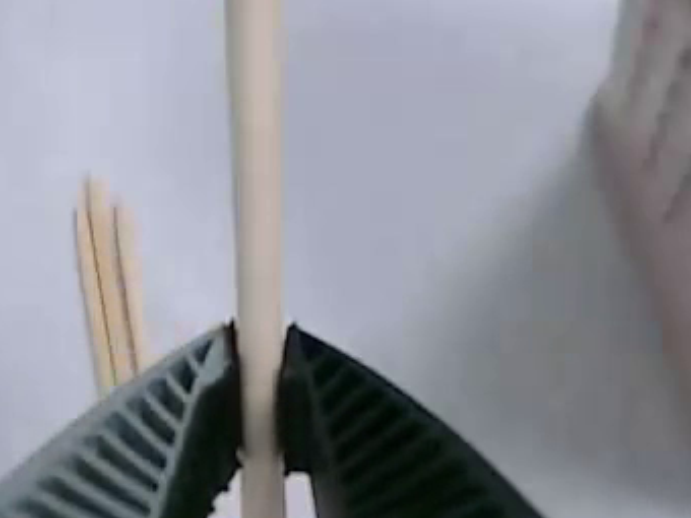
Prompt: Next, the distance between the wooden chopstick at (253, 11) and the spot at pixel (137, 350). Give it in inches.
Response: 8.5 inches

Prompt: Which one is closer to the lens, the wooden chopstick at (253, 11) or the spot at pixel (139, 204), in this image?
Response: The wooden chopstick at (253, 11)

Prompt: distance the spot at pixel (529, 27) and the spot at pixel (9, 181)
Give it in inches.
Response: 7.5 inches

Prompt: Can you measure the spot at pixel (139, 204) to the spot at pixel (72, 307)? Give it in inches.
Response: 1.7 inches

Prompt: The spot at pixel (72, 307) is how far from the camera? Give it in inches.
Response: 12.5 inches

